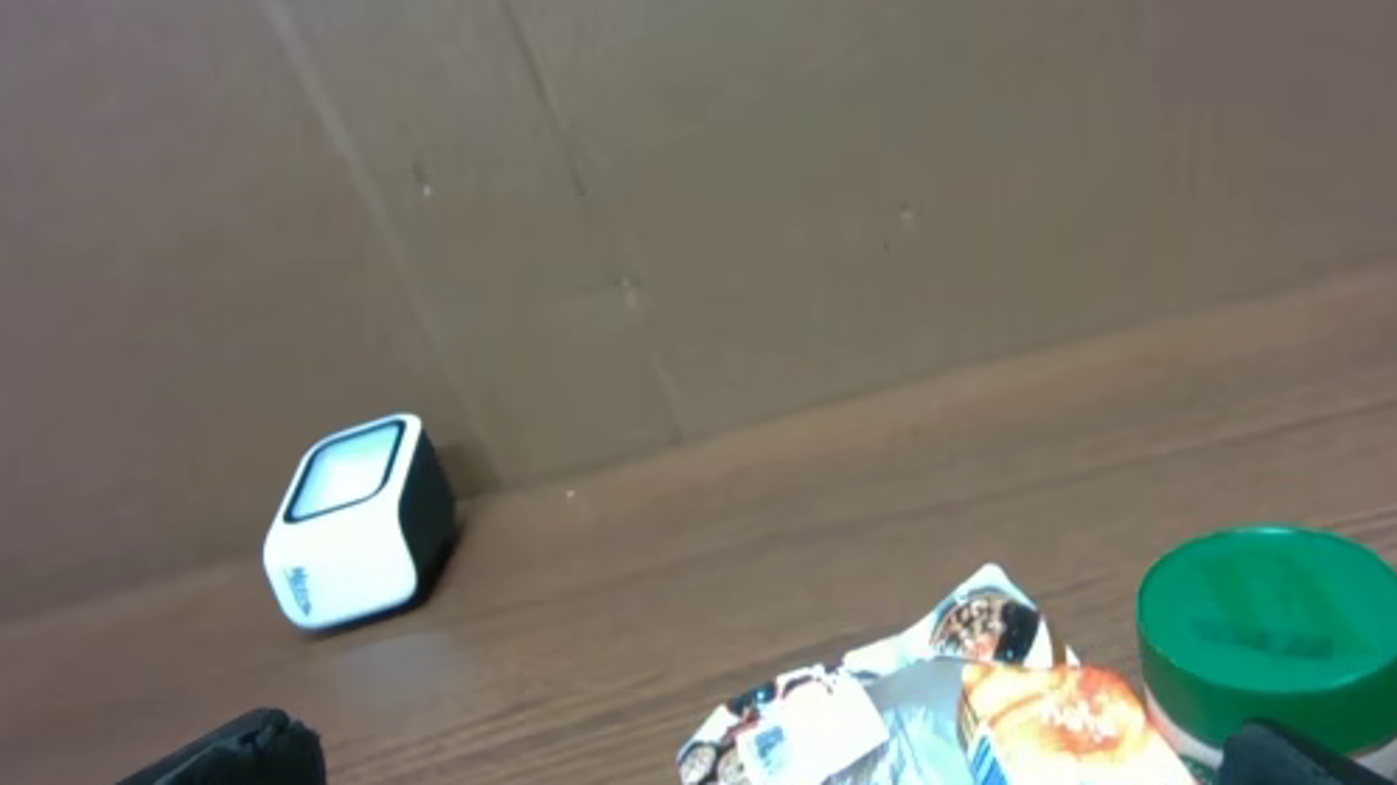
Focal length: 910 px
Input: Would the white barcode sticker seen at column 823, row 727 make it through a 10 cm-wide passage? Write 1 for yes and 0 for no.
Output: 1
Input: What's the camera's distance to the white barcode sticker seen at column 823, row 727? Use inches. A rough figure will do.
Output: 12 in.
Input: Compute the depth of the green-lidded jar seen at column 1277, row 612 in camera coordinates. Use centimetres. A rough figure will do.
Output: 23 cm.
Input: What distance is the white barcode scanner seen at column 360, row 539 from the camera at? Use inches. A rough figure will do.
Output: 21 in.
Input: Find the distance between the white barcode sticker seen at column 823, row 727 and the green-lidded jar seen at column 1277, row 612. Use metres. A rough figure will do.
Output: 0.15 m.
